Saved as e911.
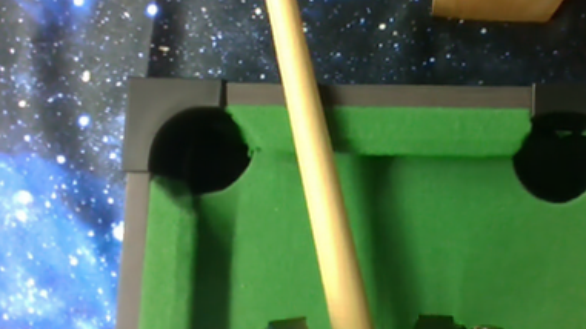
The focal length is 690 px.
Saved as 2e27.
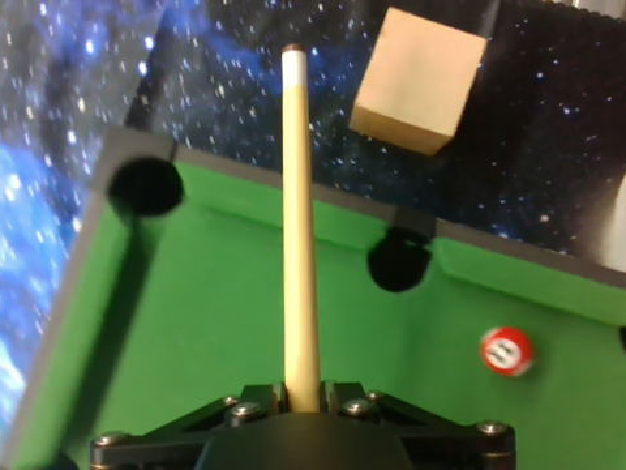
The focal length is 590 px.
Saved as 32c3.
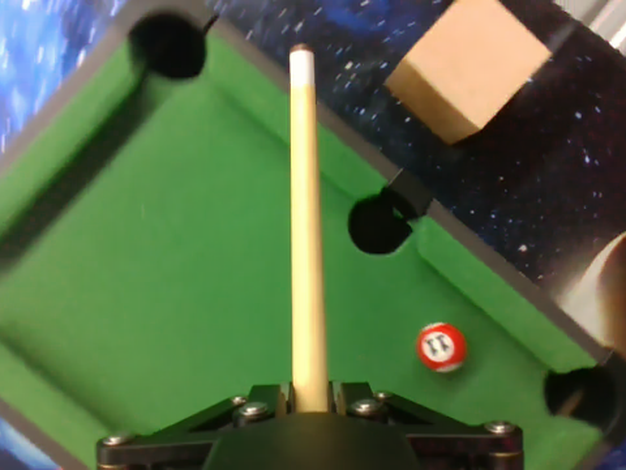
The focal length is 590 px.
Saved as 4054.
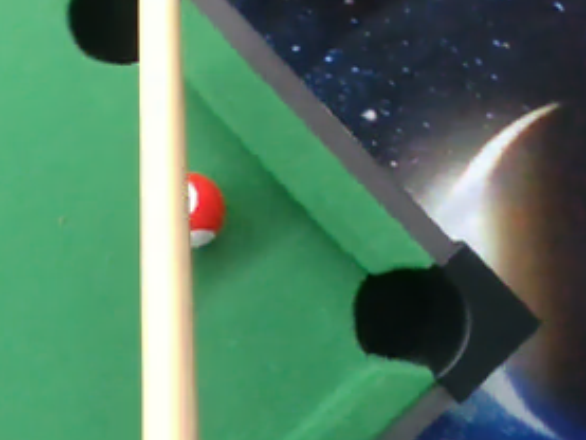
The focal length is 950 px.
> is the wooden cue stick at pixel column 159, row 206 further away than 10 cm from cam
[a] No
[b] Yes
b
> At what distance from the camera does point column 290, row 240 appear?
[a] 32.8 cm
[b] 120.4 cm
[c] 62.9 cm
a
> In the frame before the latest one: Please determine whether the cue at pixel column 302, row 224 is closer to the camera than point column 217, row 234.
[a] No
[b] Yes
b
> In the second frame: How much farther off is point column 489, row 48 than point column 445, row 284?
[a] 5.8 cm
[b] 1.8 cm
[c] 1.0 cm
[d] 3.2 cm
a
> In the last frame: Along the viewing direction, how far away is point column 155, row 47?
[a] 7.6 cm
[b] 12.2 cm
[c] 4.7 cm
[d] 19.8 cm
d
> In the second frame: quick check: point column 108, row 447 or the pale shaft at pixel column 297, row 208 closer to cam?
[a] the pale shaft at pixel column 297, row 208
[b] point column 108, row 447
b
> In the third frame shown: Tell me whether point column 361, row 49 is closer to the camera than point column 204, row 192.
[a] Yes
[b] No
b
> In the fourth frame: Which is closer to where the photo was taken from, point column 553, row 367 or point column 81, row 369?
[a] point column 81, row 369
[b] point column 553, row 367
a
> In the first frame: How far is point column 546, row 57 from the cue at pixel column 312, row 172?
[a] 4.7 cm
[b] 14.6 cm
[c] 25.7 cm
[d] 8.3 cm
b
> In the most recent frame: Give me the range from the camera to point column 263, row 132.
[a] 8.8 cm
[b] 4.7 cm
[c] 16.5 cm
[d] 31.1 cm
d
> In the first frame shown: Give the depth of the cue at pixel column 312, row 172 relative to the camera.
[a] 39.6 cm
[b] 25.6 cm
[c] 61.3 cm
b
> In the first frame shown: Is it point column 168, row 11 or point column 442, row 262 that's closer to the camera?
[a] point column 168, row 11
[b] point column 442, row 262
b
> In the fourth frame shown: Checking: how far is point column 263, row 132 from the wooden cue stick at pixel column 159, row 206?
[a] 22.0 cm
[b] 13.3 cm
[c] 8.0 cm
b
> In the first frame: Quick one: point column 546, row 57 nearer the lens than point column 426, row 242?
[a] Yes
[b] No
b
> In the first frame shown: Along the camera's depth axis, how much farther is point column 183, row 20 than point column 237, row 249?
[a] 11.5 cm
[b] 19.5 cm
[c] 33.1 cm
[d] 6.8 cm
d
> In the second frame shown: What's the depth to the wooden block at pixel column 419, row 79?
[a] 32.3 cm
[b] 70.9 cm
a
